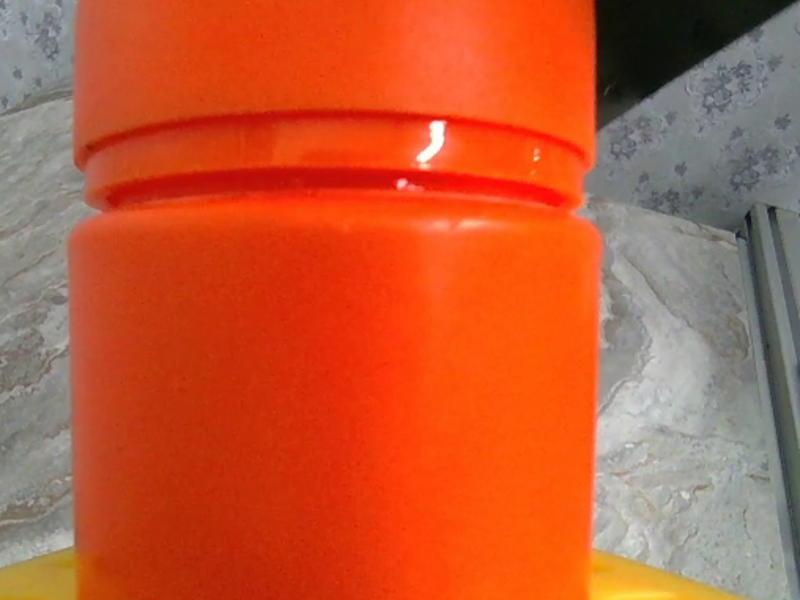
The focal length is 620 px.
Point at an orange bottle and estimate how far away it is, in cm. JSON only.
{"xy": [336, 260], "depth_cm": 4.6}
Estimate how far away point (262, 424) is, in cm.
4.8
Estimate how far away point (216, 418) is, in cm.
4.9
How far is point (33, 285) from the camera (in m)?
0.452
